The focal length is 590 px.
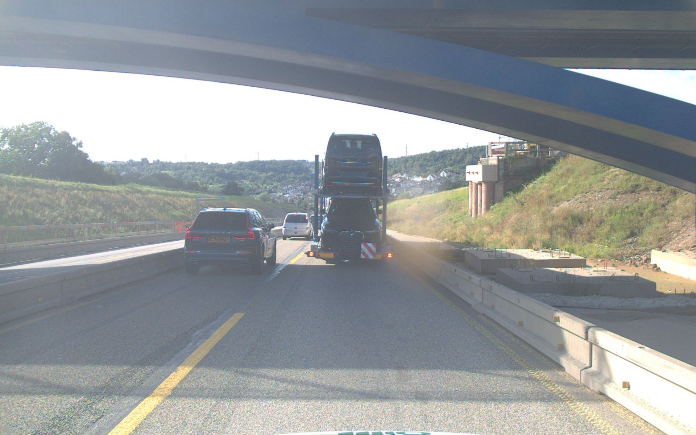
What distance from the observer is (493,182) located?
45.6m

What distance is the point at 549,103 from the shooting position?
578 inches

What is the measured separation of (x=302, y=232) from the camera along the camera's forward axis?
3436cm

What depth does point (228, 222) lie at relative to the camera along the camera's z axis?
1344cm

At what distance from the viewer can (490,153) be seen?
151 ft

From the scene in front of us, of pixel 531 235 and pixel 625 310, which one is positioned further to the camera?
pixel 531 235

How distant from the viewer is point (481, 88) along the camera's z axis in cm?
1464

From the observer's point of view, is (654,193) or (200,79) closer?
(200,79)

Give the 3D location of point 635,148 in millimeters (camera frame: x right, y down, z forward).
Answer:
(9386, -2091, 19520)

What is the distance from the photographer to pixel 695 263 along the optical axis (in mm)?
19719

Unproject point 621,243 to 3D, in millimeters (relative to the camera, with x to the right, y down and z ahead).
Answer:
(11861, 1220, 25925)

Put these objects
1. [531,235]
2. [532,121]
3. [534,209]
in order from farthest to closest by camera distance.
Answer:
[534,209]
[531,235]
[532,121]

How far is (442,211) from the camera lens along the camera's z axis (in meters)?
68.6

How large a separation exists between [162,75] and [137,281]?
9.87m

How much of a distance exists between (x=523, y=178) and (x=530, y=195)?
783 cm

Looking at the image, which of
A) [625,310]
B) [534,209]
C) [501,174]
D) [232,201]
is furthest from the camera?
[501,174]

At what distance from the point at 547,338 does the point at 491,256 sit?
15664 mm

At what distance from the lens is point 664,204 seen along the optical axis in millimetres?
28160

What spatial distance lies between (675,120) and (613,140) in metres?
5.15

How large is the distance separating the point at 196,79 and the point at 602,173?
23204 millimetres

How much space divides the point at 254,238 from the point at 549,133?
10889 millimetres

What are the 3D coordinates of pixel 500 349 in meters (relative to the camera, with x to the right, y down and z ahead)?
(1.71, 1.50, 6.83)

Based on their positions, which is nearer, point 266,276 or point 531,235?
point 266,276
